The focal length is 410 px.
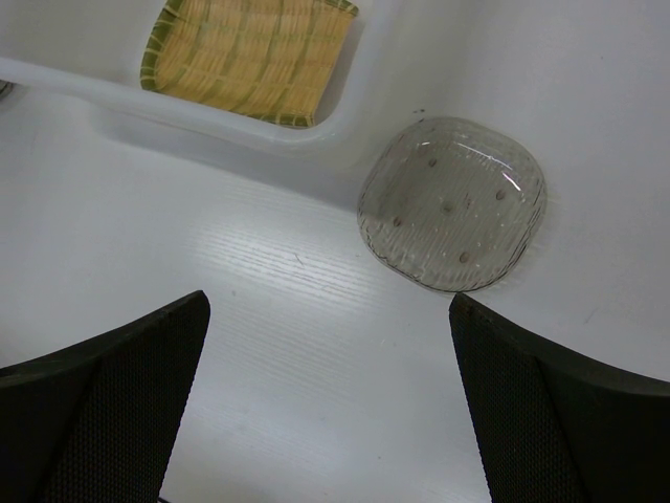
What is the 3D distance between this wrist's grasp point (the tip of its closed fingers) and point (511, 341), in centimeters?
7.0

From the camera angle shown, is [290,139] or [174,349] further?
[290,139]

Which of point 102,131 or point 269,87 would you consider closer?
point 269,87

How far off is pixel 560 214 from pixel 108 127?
483 mm

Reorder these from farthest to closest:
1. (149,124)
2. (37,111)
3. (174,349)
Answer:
1. (37,111)
2. (149,124)
3. (174,349)

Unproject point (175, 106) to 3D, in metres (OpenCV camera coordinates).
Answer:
(-0.121, -0.102, 0.292)

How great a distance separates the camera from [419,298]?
34.9cm

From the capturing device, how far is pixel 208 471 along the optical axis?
1.200 ft

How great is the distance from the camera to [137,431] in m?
0.098

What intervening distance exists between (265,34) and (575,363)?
0.435 metres

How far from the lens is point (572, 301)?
320 mm

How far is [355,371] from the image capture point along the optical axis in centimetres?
35.1

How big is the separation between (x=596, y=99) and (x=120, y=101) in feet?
1.267

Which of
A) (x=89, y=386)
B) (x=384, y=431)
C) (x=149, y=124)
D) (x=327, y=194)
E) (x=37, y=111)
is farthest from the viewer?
(x=37, y=111)

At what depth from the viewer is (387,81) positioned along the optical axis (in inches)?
15.53

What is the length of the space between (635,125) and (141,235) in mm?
471

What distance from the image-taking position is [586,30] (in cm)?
35.8

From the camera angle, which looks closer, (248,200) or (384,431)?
(384,431)

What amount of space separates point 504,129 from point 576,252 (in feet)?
0.397

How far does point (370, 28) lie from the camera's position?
268 millimetres

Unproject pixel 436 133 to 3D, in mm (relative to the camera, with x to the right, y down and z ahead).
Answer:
(83, -104, 372)

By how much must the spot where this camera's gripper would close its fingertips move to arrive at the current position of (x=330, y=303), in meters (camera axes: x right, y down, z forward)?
(-0.007, 0.030, 0.218)

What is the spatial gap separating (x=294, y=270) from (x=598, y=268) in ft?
0.830

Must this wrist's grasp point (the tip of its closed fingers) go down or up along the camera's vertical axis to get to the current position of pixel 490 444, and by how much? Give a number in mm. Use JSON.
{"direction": "down", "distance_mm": 33}

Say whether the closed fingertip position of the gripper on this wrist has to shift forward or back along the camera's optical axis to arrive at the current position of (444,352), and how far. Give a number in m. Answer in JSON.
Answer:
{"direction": "forward", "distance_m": 0.187}

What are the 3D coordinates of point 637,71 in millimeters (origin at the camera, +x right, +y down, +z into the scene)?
(246, -148, 341)

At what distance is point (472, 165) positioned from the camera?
0.358 m
